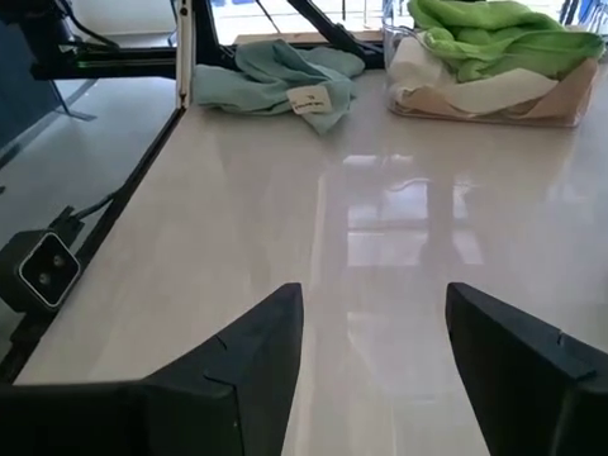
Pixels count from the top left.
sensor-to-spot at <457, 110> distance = 18.1 in.
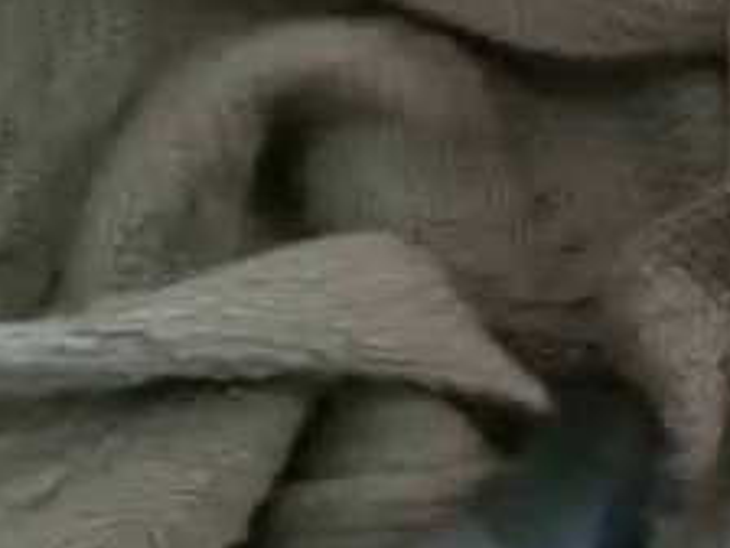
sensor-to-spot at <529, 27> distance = 4.2 in.
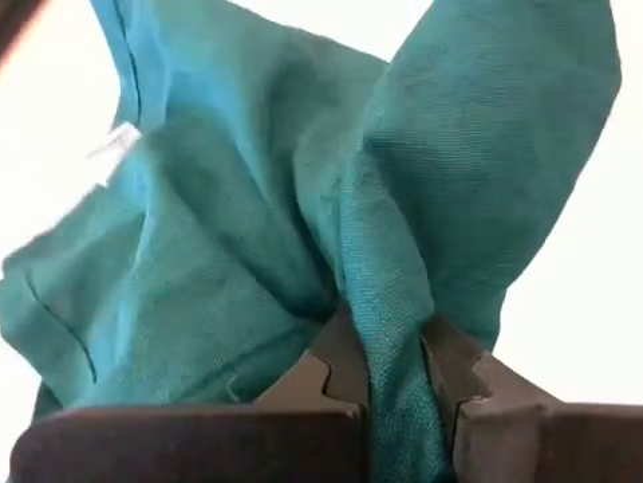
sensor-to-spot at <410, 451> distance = 2.9 in.
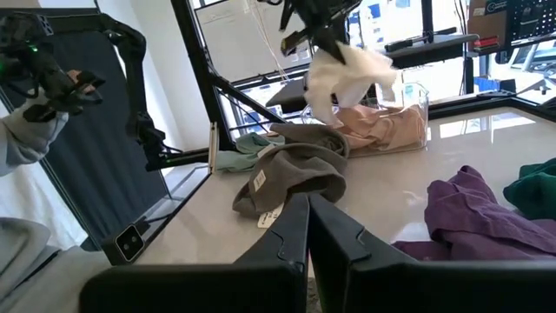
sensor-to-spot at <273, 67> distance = 127.3 in.
